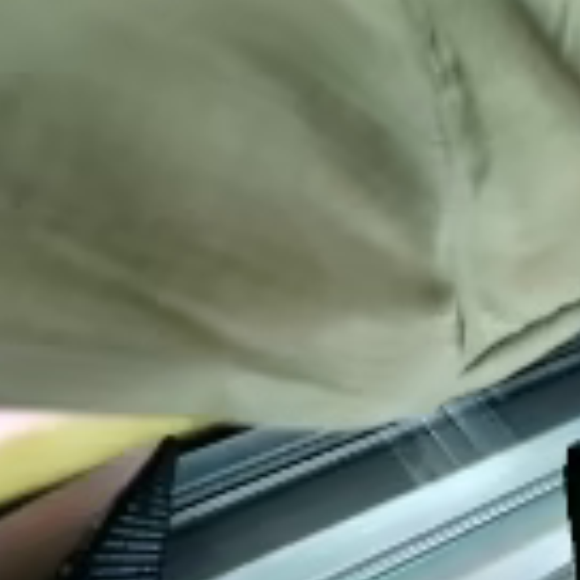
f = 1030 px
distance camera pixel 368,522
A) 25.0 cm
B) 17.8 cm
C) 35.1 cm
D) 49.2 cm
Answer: A)
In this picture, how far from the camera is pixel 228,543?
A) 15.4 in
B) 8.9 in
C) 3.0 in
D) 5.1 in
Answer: B)
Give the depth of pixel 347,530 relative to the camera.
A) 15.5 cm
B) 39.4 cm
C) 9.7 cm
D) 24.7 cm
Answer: D)
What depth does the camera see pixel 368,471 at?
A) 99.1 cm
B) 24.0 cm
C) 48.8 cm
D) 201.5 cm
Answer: B)
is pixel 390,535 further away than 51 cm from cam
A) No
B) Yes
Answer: A)
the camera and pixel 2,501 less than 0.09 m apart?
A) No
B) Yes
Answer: A)
